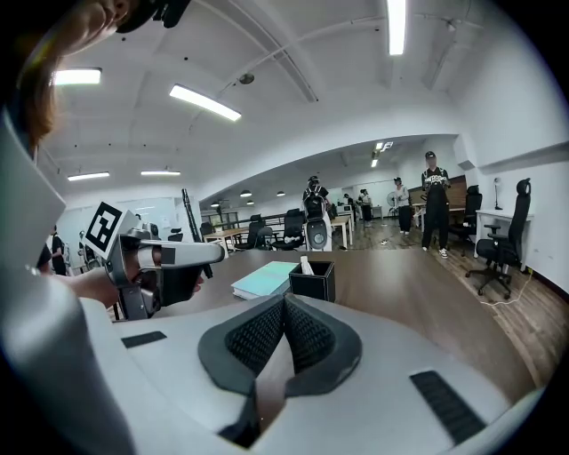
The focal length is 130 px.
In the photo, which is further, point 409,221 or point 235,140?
point 235,140

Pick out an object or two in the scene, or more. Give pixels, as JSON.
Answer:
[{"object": "thin dark stick", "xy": [187, 213]}]

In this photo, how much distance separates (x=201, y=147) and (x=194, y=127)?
0.976 meters

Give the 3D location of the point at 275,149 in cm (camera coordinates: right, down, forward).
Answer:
(-24.1, -186.5, 296.0)

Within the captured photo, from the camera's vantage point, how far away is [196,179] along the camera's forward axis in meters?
4.892

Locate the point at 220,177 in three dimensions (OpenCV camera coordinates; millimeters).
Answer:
(-2135, -1662, 4064)

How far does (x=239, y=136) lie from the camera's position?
10.971 ft

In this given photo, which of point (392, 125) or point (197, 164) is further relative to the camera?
point (197, 164)

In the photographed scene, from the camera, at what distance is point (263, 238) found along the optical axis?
2851 millimetres

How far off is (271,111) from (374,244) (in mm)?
3962

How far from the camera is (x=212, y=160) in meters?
4.156

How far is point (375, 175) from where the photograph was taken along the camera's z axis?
15.226 ft

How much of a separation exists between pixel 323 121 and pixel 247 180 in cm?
250.7

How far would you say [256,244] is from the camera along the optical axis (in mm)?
2757

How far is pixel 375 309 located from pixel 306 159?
9.956 feet

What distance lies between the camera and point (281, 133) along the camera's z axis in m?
2.805

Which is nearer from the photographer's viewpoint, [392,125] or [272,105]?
[392,125]

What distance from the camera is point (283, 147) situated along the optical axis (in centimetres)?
284.7
